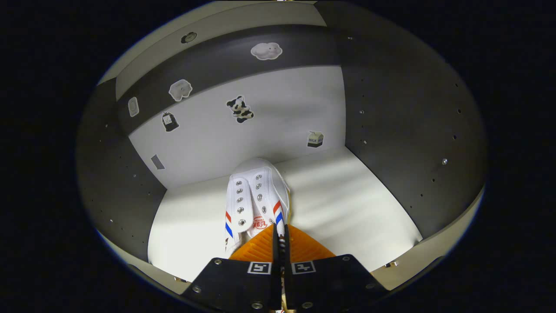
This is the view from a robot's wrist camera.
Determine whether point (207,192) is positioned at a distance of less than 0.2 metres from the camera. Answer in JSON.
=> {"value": false}
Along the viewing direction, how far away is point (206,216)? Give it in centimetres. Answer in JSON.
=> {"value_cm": 22.6}
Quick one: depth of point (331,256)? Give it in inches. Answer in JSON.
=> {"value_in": 2.9}
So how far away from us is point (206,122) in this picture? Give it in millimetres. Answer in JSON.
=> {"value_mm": 224}
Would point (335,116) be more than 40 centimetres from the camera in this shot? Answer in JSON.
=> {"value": false}
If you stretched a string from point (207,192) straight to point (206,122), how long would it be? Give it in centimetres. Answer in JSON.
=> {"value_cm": 17.6}
